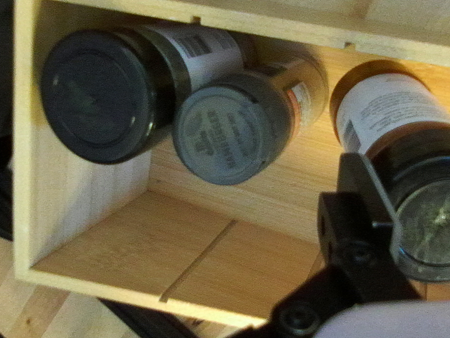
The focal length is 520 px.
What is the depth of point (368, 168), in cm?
14.2
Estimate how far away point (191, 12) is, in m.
0.207
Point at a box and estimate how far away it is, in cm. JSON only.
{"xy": [144, 237], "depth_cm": 30.2}
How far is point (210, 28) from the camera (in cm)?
26.2
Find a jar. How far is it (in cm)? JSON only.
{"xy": [121, 73], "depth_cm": 19.8}
